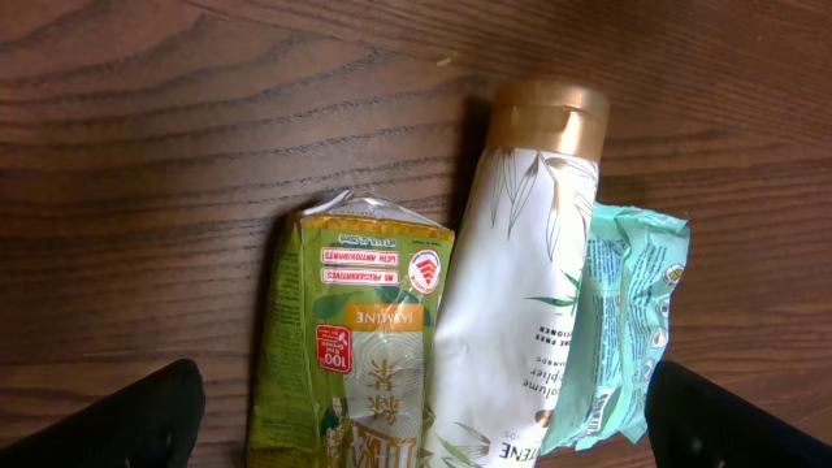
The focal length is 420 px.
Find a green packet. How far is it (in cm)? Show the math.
Pixel: (640, 238)
Edge pixels: (594, 442), (645, 210)
Span in pixels = √((645 - 594)² + (442 - 210)²) = 238 px
True span ≈ 11.7 cm
Distance = focal length × true span / span in pixels = 420 × 11.7 / 238 = 20.6 cm
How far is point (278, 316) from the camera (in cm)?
14.0
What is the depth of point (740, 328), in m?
0.297
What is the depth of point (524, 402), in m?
0.162
